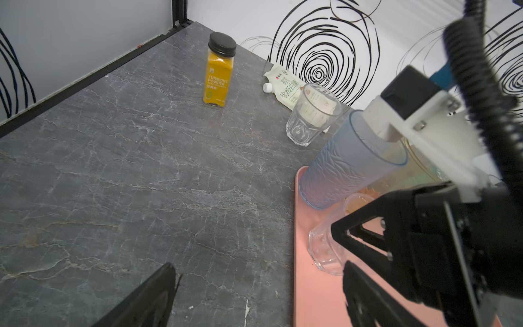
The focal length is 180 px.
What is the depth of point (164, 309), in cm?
8.3
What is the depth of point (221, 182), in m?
0.28
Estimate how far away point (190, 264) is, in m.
0.21
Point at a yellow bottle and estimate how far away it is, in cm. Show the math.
Location: (220, 53)
Opposite edges: (206, 67), (231, 71)
Span in pixels = √((231 - 206)² + (71 - 67)²) = 25 px
True span ≈ 4.0 cm
Depth = focal length · true span / span in pixels = 180 · 4.0 / 25 = 28.8 cm
